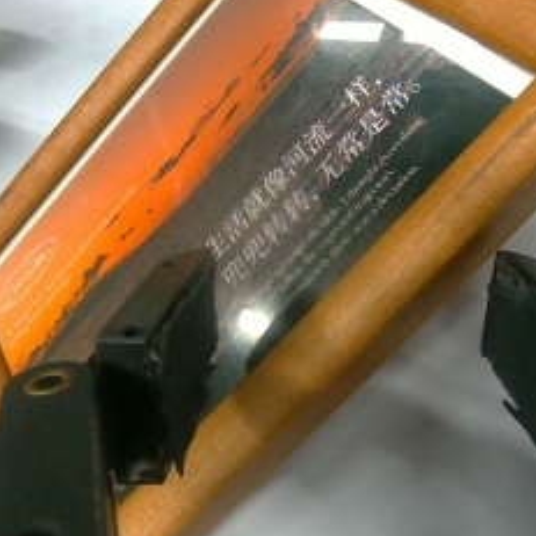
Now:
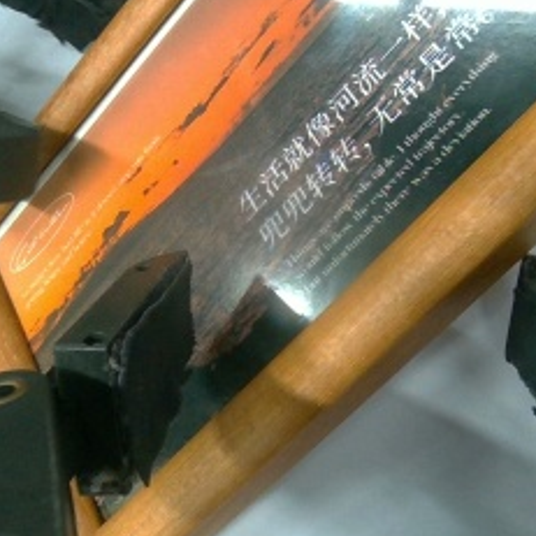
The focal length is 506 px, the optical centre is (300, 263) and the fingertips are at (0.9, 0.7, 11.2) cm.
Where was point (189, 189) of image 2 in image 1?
[161, 235]
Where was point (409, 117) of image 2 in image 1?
[351, 173]
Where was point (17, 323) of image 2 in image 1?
[2, 360]
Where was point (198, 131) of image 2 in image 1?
[170, 182]
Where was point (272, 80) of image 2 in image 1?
[235, 138]
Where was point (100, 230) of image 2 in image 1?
[81, 272]
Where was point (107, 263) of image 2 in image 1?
[87, 303]
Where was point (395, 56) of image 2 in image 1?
[339, 119]
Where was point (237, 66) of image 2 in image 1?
[205, 124]
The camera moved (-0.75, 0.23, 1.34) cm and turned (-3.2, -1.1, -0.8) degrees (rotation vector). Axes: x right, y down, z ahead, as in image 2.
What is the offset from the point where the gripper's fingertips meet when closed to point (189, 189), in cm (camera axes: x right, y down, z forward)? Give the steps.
In image 1: (161, 235)
Lens distortion: small
Corrected for the turn = (161, 235) rotated by (3.2, 1.1, 0.8) degrees = (171, 205)
Parallax in x = 171 - 189 = -18 px
Pixels from centre = 171 - 300 = -129 px
Depth = (focal length * move right - pixels from centre * move ahead) / parallax = (506 * (-0.75) - (-129) * 1.34) / (-18) = (-379.5 - (-172.86)) / (-18) = -206.64 / (-18) = 11.5 cm
Right of the camera = (x - centre x) * depth / focal length = (189 - 300) * 11.5 / 506 = -2.5 cm
Down from the camera = (y - centre y) * depth / focal length = (189 - 263) * 11.5 / 506 = -1.7 cm
From the fingertips = (right, down, depth) - fingertips = (-2.5, -1.7, 11.5) - (0.9, 0.7, 11.2) = (-3.4, -2.4, 0.3) cm
Is that point where the fingertips would close? no
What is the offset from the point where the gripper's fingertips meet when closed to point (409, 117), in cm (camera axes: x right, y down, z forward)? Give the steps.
In image 1: (351, 173)
Lens distortion: small
Corrected for the turn = (351, 173) rotated by (3.2, 1.1, 0.8) degrees = (363, 144)
Parallax in x = 363 - 409 = -46 px
Pixels from centre = 363 - 300 = 63 px
Depth = (focal length * move right - pixels from centre * move ahead) / parallax = (506 * (-0.75) - 63 * 1.34) / (-46) = (-379.5 - 84.42) / (-46) = -463.92 / (-46) = 10.1 cm
Right of the camera = (x - centre x) * depth / focal length = (409 - 300) * 10.1 / 506 = 2.2 cm
Down from the camera = (y - centre y) * depth / focal length = (117 - 263) * 10.1 / 506 = -2.9 cm
From the fingertips = (right, down, depth) - fingertips = (2.2, -2.9, 10.1) - (0.9, 0.7, 11.2) = (1.3, -3.6, -1.1) cm
Is that point where the fingertips would close? no
